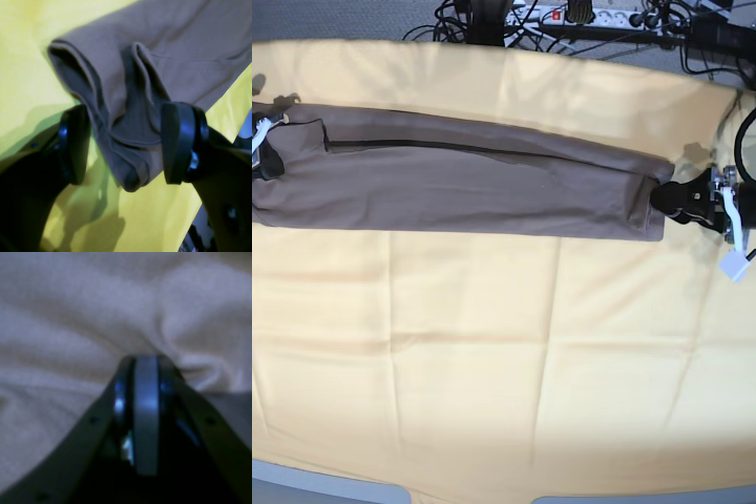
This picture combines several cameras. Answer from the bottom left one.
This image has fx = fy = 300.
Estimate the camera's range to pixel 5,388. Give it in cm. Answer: 11.5 cm.
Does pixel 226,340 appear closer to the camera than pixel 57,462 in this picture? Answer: No.
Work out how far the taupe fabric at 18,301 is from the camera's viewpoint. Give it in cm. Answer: 11.0 cm.
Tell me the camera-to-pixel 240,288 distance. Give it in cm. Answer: 9.2 cm.
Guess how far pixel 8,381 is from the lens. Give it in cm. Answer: 11.5 cm.
